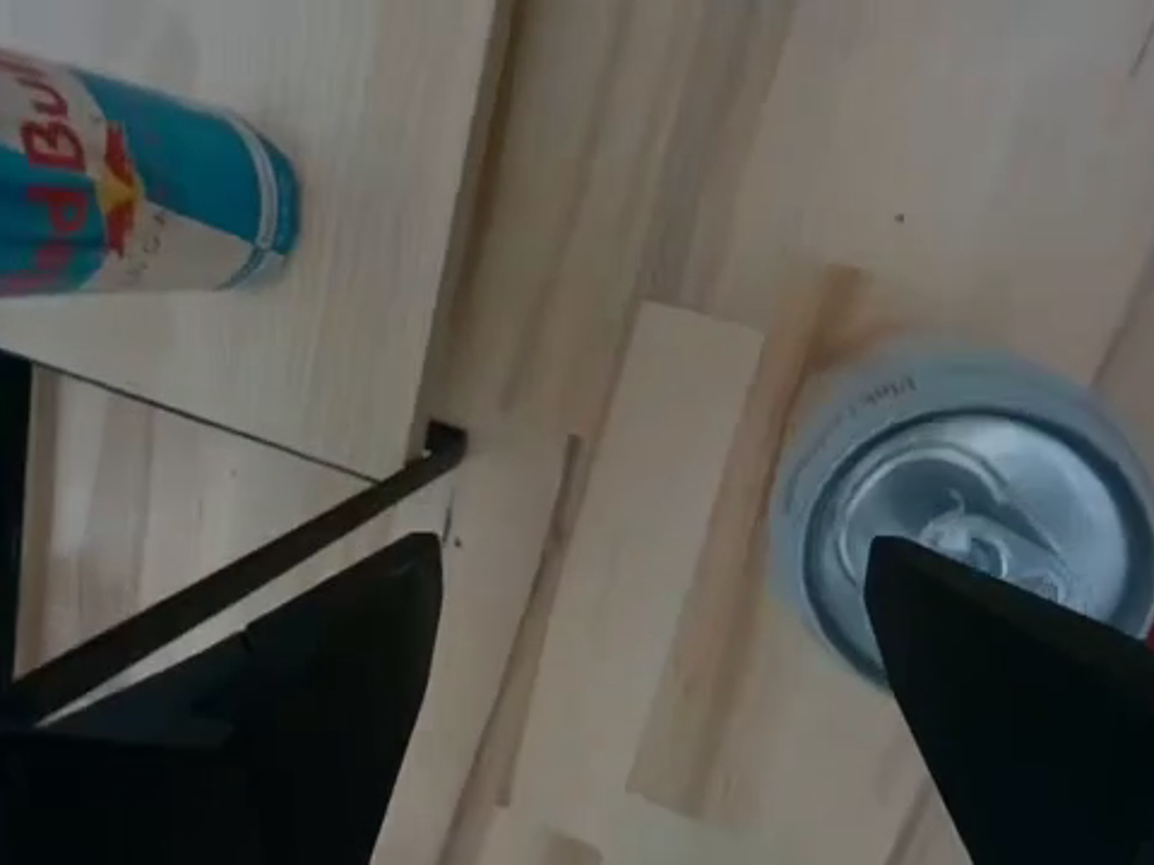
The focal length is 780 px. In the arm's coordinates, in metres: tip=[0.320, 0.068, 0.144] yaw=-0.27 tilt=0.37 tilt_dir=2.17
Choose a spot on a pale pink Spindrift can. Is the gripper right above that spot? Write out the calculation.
Pale pink Spindrift can: pixel (970, 515)
Going straight down, the gripper lands at: (756, 448)
Error right in the picture ~ 0.044 m
Error up in the picture ~ 0.005 m (measured in the arm's xy plane; from this camera angle, the point appears below the landing spot)
Picture right, in the arm's axes = (cos(yaw), sin(yaw)) = (cos(-0.27), sin(-0.27)) = (0.964, -0.267)
Picture up, in the arm's axes = (-sin(yaw), cos(yaw)) = (0.267, 0.964)
Move = error right * picture right + error up * picture up = 0.044 * (0.964, -0.267) + 0.005 * (0.267, 0.964) = (0.044, -0.007) m
Goal = tip + move = (0.320, 0.068) + (0.044, -0.007) = (0.364, 0.061) m
Length of the move = sqrt(0.044**2 + (-0.007)**2) = 0.045 m
Lined up (within 0.02 m)? 0.045 >= 0.02, so no
